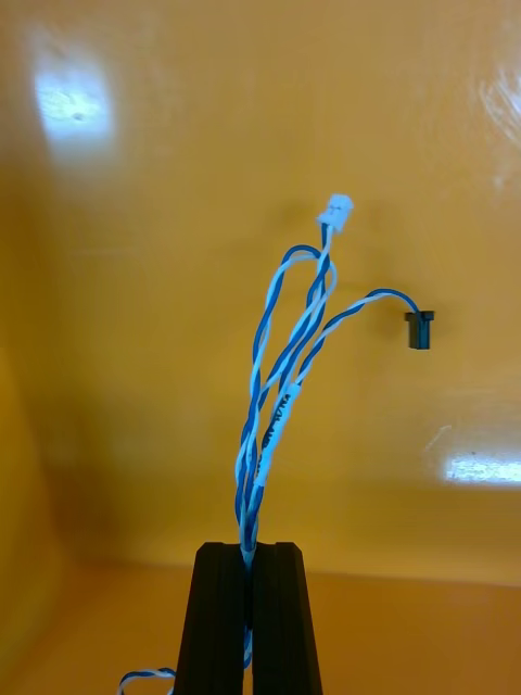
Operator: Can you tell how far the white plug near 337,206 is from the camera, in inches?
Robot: Close to 4.6 in.
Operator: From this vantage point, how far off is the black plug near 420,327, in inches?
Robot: 4.9 in or so.
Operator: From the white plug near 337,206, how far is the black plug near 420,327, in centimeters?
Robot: About 4.2 cm.
